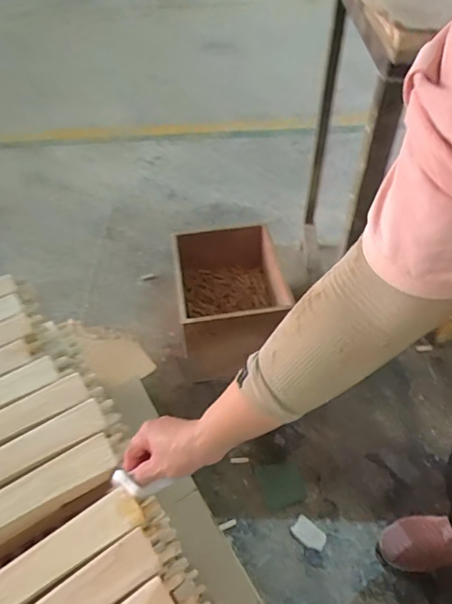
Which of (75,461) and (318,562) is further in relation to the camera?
(318,562)

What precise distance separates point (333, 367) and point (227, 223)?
1.377 meters

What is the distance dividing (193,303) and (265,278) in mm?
218

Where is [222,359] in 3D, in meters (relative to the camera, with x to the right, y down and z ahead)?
(-0.009, 0.141, 1.098)

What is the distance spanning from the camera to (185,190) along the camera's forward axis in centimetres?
179.5

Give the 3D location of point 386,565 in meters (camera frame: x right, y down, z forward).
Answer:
(0.315, 0.518, 0.879)

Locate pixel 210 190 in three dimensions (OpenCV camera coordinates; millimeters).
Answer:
(-63, -438, 1761)

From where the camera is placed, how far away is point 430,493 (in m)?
0.959

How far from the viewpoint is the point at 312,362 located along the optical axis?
348 mm

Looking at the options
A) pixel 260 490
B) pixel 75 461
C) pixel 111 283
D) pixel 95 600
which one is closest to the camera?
pixel 95 600

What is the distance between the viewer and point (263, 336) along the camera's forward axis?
106.7cm

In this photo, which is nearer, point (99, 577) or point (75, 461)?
point (99, 577)

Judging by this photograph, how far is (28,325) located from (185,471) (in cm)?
35.2

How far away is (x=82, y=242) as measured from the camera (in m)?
1.604

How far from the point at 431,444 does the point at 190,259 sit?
770mm

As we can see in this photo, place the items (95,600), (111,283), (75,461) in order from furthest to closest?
1. (111,283)
2. (75,461)
3. (95,600)

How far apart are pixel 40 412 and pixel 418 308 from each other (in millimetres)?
454

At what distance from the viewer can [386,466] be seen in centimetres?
101.9

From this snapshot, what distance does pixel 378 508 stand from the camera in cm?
95.1

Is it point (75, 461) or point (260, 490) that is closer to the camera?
point (75, 461)

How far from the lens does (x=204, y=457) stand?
1.451 feet

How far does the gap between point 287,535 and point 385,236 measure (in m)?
0.831

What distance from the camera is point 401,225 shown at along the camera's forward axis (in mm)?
254
